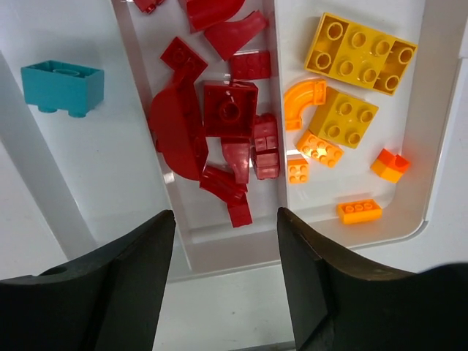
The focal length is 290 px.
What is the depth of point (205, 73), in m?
0.183
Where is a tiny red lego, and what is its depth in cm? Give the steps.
Pixel: (229, 104)
Endpoints: (229, 137), (231, 82)
Size in the image = √((231 − 229)² + (137 − 82)²) = 55 px
Real size ≈ 3.3 cm
Distance = focal length × real size / size in the image = 290 × 3.3 / 55 = 17.4 cm
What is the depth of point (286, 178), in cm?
20.1
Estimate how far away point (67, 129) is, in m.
0.194
